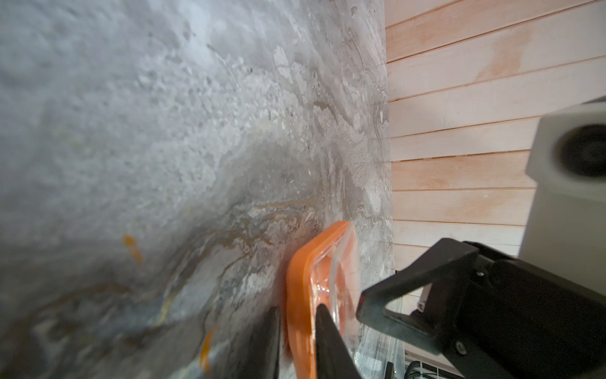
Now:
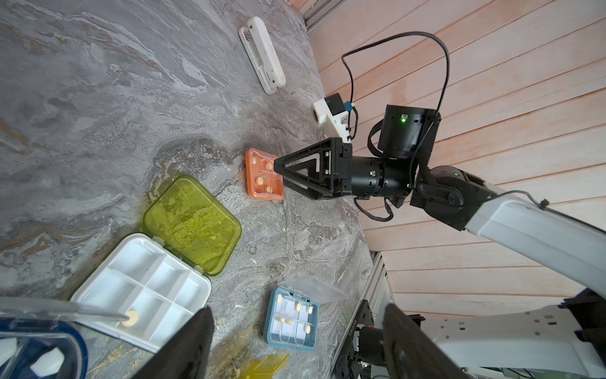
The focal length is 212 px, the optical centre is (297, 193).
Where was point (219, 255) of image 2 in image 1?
out of view
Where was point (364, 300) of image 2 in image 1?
[389, 364]
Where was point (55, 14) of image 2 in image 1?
out of view
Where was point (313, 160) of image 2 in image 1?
moved
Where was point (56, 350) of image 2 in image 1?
out of view
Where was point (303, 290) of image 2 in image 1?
out of view
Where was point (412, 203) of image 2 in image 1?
moved
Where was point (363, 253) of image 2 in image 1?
hidden
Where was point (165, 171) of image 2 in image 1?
out of view
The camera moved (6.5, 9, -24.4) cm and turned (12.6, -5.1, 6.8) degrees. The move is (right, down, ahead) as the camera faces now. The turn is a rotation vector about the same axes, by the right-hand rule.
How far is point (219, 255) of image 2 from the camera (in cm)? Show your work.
Match in image 1: out of view, so can't triangulate
Depth by eye ≈ 25.2 cm
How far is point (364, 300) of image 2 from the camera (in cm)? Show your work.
Match in image 1: (389, 364)
Lens distortion: small, but non-square pixels can throw off triangulation
Depth by eye ≈ 53.9 cm
